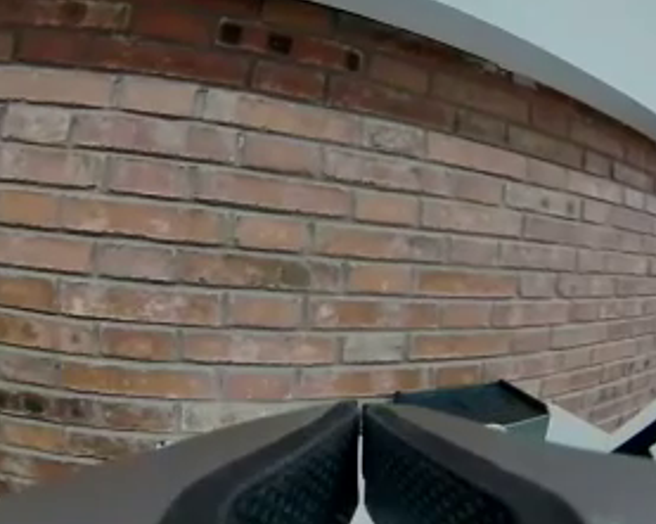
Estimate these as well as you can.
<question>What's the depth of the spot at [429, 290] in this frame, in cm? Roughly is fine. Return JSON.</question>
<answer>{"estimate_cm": 61}</answer>
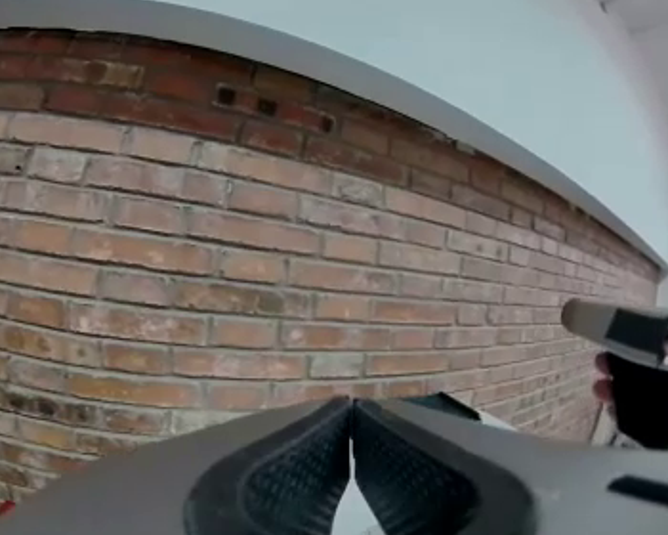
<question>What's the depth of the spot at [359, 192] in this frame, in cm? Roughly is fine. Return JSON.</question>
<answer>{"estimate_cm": 56}</answer>
